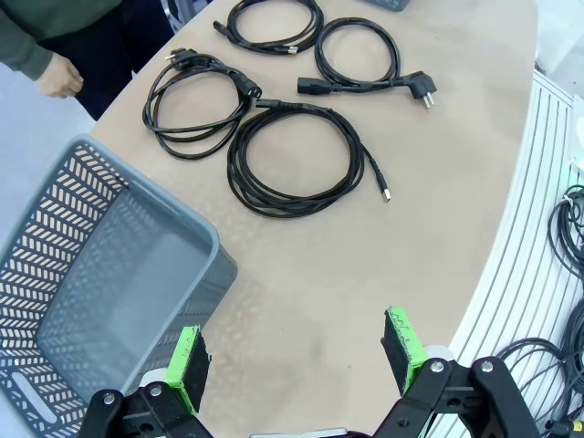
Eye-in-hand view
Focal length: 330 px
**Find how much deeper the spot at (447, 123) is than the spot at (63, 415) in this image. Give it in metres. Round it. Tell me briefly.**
Just about 0.15 m.

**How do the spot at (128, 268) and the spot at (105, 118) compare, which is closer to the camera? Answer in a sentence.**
The spot at (128, 268) is the nearer one.

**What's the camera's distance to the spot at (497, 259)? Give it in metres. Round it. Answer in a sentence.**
The camera is 0.51 m from the spot at (497, 259).

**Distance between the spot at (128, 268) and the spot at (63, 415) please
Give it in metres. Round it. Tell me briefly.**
Best guess: 0.21 m.

